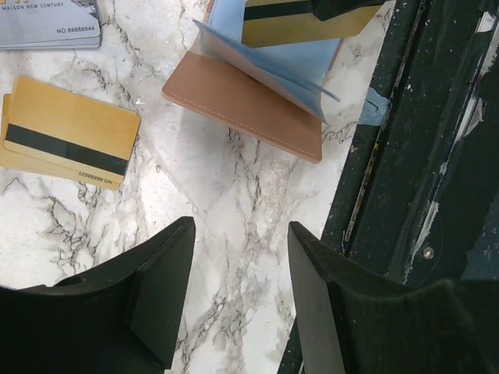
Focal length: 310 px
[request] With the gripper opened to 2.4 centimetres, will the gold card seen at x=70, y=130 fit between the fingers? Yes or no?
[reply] No
